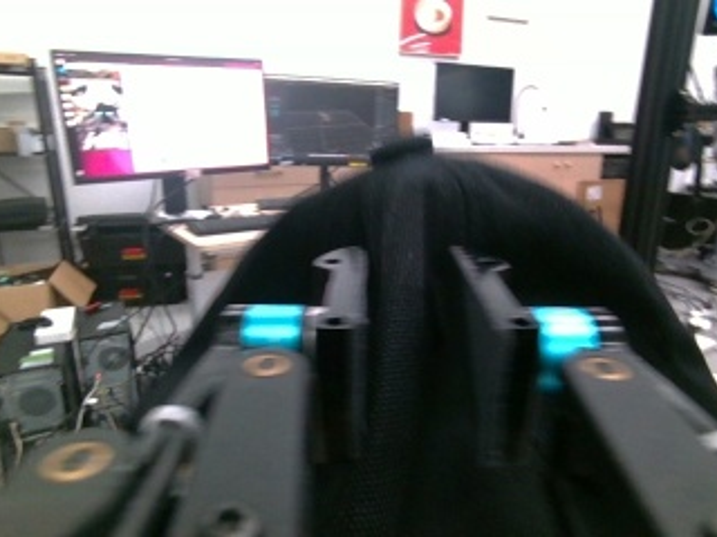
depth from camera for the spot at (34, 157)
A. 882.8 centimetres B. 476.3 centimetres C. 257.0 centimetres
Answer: C
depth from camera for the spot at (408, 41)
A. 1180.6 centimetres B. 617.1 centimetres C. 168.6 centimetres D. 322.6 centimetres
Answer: D
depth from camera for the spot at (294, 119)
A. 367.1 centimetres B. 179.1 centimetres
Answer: B
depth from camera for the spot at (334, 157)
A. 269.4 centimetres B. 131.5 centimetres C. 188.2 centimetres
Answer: C
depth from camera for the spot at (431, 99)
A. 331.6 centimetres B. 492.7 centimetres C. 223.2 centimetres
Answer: A
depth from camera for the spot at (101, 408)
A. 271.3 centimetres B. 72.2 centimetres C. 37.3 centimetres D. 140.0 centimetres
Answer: D
